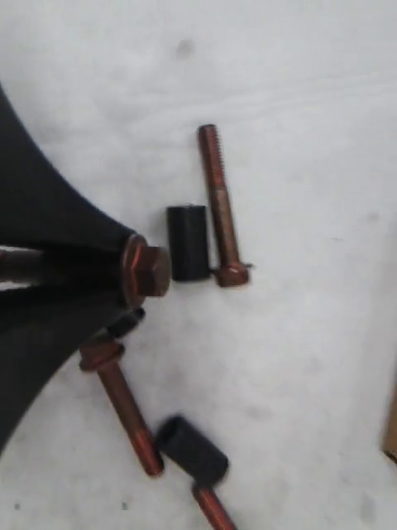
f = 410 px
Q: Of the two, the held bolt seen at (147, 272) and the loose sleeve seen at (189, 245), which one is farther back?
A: The loose sleeve
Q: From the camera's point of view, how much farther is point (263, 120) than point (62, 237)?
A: 8.7 centimeters
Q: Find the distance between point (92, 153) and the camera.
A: 15.7 centimeters
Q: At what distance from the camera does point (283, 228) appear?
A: 16.9 centimeters
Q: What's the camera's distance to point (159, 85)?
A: 15.9 centimeters
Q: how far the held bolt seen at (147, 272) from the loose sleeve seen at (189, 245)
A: 5.8 centimeters
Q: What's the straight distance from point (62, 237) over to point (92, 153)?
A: 9.0 centimeters
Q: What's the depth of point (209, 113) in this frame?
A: 16.2 centimeters
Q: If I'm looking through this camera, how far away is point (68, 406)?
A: 16.4 centimeters
